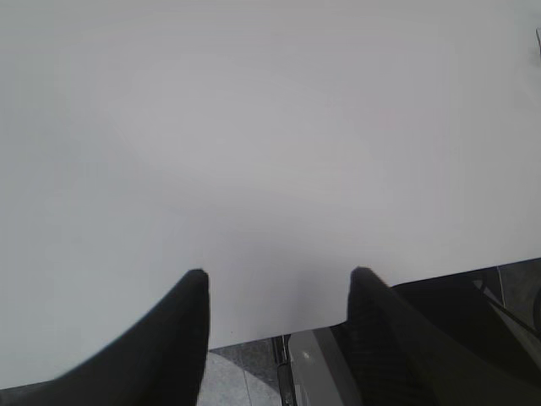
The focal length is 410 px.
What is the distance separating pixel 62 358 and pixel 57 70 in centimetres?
24.0

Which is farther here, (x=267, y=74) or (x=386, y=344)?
(x=267, y=74)

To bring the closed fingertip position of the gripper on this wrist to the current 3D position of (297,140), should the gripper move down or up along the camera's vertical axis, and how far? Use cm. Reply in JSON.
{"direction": "up", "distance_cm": 7.4}

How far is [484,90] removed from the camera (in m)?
0.362

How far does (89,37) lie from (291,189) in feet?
0.693

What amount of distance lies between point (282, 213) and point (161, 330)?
27.7cm

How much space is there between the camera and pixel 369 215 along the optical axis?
36.3cm

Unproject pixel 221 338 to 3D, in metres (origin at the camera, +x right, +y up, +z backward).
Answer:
(-0.042, -0.128, -0.359)

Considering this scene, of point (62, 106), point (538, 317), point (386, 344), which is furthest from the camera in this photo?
point (538, 317)

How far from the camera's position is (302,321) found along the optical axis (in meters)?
0.363

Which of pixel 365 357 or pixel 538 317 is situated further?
pixel 538 317

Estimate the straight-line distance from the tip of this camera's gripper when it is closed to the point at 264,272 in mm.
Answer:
244

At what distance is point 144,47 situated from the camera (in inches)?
13.86

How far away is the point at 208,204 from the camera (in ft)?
1.173

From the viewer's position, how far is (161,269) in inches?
14.04

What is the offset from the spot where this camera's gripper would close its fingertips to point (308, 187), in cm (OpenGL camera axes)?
(3.0, 3.4, -24.0)

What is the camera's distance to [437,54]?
14.19 inches

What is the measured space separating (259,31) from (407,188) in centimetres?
18.4

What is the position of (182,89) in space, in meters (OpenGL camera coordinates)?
(-0.075, 0.085, -0.354)

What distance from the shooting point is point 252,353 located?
1203 millimetres

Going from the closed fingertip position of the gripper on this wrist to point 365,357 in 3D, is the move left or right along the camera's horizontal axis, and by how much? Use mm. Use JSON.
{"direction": "right", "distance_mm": 21}

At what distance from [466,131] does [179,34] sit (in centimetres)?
25.9

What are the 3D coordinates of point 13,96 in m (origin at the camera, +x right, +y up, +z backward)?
(-0.214, 0.078, -0.349)

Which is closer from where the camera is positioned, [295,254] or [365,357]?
[365,357]

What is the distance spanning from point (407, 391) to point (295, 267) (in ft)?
0.954

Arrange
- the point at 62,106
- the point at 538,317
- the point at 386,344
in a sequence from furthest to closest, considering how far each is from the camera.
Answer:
1. the point at 538,317
2. the point at 62,106
3. the point at 386,344

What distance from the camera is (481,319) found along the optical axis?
0.676 m
